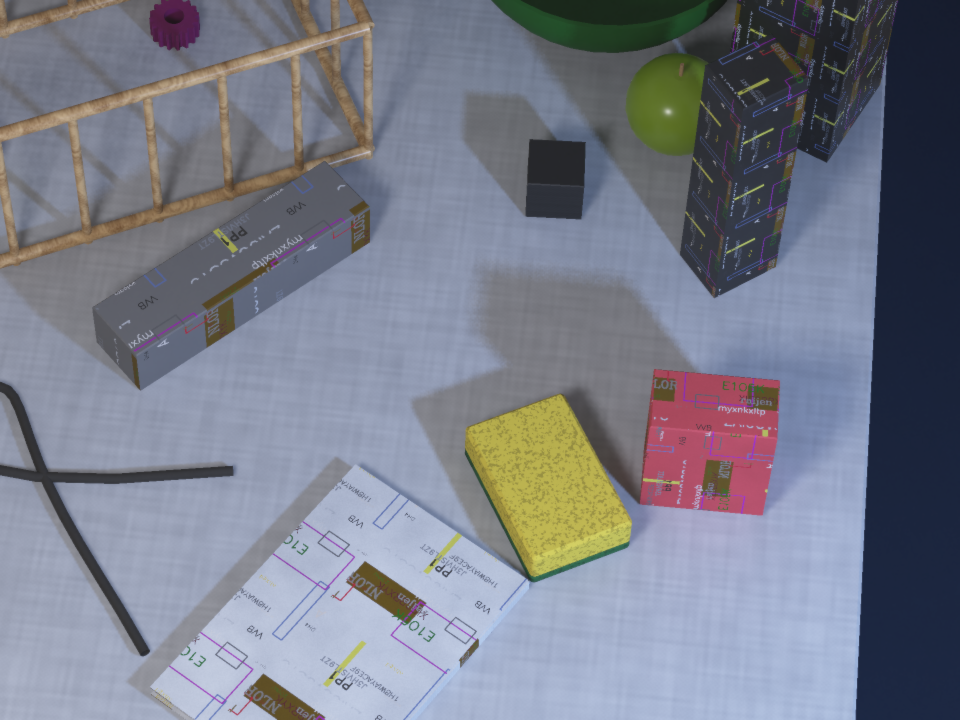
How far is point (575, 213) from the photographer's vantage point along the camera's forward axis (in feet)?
6.48

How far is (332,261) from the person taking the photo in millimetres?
1951

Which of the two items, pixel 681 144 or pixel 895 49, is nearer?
pixel 681 144

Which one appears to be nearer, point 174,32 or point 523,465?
point 523,465

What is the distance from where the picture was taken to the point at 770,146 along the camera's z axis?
1.84 meters

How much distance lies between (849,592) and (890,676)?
0.80m

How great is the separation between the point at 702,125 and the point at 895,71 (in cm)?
115.1

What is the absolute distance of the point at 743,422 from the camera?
5.908 ft

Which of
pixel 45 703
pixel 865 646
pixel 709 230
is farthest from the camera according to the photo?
pixel 865 646

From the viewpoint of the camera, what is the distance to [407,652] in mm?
1802

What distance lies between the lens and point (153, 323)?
74.18 inches

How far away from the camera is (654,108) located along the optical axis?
77.45 inches

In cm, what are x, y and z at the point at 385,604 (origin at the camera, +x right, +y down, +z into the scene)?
(-5.4, 13.9, 181.9)

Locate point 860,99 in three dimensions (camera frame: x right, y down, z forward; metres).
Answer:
(0.239, -0.163, 2.011)

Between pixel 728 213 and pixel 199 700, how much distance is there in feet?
1.38

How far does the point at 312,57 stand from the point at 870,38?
35.7 cm

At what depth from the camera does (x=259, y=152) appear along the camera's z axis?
2.00 meters
